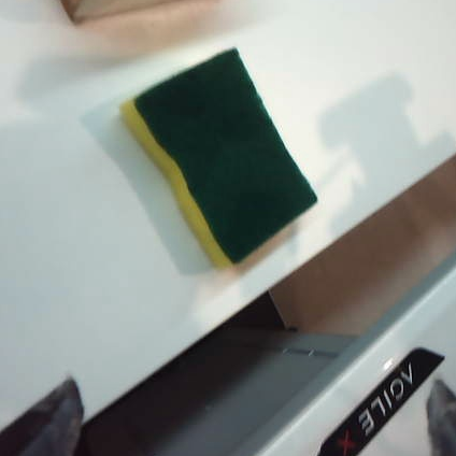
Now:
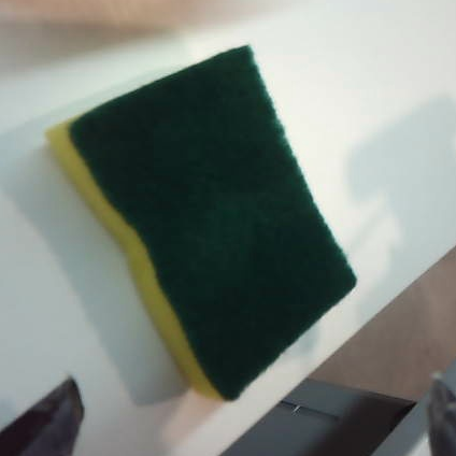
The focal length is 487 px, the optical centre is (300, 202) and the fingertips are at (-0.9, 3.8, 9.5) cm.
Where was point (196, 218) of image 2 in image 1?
[210, 156]
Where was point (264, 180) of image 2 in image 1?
[251, 132]
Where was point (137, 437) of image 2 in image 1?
[182, 293]
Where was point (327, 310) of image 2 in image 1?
[298, 215]
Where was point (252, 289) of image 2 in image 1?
[247, 199]
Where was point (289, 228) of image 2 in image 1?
[269, 163]
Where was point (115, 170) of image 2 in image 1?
[161, 124]
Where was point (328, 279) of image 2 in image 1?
[297, 196]
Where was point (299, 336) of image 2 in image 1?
[280, 230]
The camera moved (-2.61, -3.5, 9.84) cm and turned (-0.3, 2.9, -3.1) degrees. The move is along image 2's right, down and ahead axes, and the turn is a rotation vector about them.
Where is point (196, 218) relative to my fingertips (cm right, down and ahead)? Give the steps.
Match in image 1: (210, 156)
Lens distortion: small
Corrected for the turn = (210, 156) rotated by (0.3, -2.9, 3.1) degrees = (187, 147)
Parallax in y = 147 - 218 = -71 px
Pixels from centre = 147 - 202 = -55 px
Depth = (focal length * move down - pixels from centre * move ahead) / parallax = (487 * (-3.5) - (-55) * 9.84) / (-71) = (-1704.5 - (-541.2)) / (-71) = -1163.3 / (-71) = 16.4 cm
Right of the camera = (x - centre x) * depth / focal length = (196 - 300) * 16.4 / 487 = -3.5 cm
Down from the camera = (y - centre y) * depth / focal length = (218 - 202) * 16.4 / 487 = 0.5 cm
From the fingertips = (right, down, depth) - fingertips = (-3.5, 0.5, 16.4) - (-0.9, 3.8, 9.5) = (-2.6, -3.3, 6.9) cm
Is that point where the fingertips would close? no
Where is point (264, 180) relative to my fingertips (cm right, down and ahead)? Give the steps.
Match in image 1: (251, 132)
Lens distortion: small
Corrected for the turn = (251, 132) rotated by (0.3, -2.9, 3.1) degrees = (230, 126)
Parallax in y = 126 - 180 = -54 px
Pixels from centre = 126 - 202 = -76 px
Depth = (focal length * move down - pixels from centre * move ahead) / parallax = (487 * (-3.5) - (-76) * 9.84) / (-54) = (-1704.5 - (-747.84)) / (-54) = -956.66 / (-54) = 17.7 cm
Right of the camera = (x - centre x) * depth / focal length = (264 - 300) * 17.7 / 487 = -1.3 cm
Down from the camera = (y - centre y) * depth / focal length = (180 - 202) * 17.7 / 487 = -0.8 cm
From the fingertips = (right, down, depth) - fingertips = (-1.3, -0.8, 17.7) - (-0.9, 3.8, 9.5) = (-0.4, -4.6, 8.2) cm
Is that point where the fingertips would close? no
